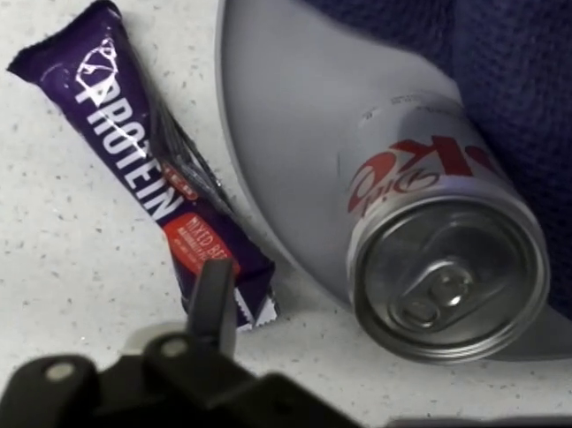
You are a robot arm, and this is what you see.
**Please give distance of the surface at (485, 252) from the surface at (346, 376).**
0.166 m

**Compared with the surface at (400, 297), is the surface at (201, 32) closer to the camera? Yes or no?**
no

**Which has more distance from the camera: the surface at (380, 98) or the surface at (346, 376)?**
the surface at (346, 376)

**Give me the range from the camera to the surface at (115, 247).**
0.296 m

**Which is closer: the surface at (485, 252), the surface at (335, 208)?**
the surface at (485, 252)

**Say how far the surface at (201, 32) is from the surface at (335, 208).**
0.092 m

